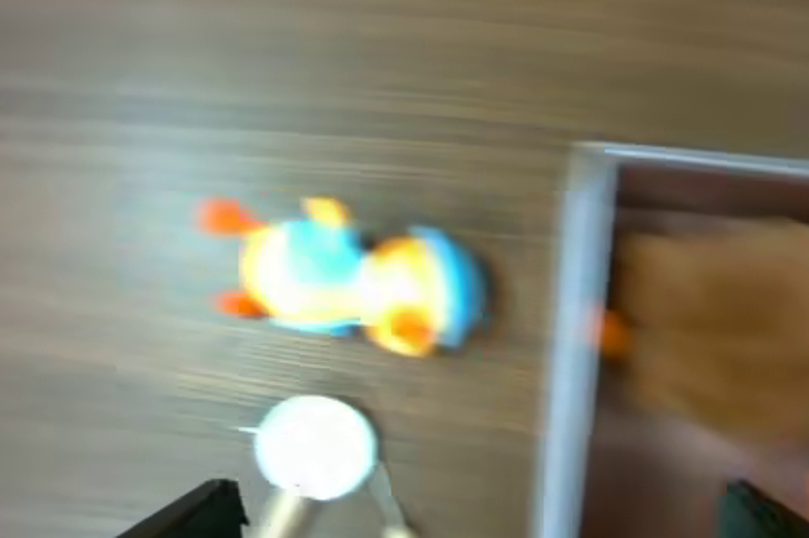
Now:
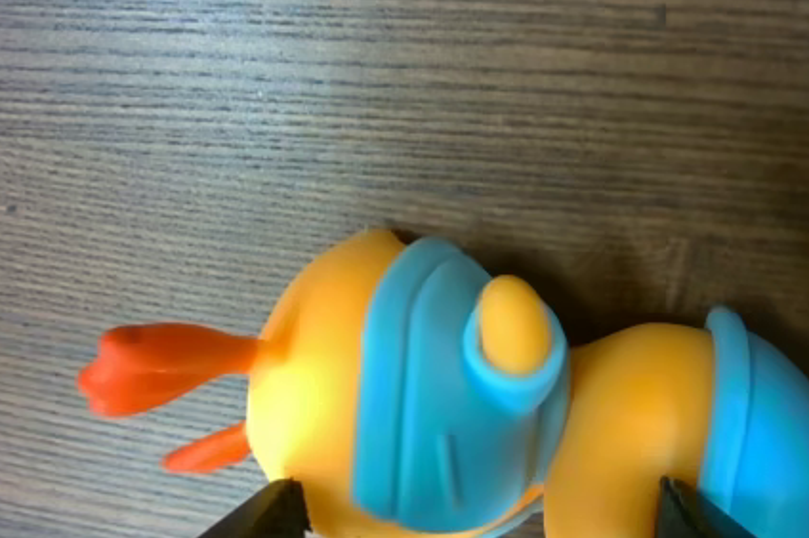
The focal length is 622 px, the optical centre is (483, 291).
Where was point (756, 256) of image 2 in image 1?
[478, 247]
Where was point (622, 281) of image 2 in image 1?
hidden
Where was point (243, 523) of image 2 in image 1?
on the gripper
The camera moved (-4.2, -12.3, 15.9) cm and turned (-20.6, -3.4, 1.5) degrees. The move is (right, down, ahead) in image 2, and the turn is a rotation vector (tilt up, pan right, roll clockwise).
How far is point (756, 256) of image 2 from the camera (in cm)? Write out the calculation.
Same point in image 1: (478, 247)
Lens distortion: small
Without the rotation = (478, 247) rotated by (20.6, 3.4, -1.5) degrees = (512, 5)
Disparity in y = 5 - 256 = -251 px
Pixels from centre = 5 - 291 = -286 px
Depth = (focal length * move down - pixels from centre * move ahead) / disparity = (622 * (-12.3) - (-286) * 15.9) / (-251) = (-7650.6 - (-4547.4)) / (-251) = -3103.2 / (-251) = 12.4 cm
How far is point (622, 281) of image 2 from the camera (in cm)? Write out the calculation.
Same point in image 1: hidden, so can't triangulate
Depth ~ 12.9 cm
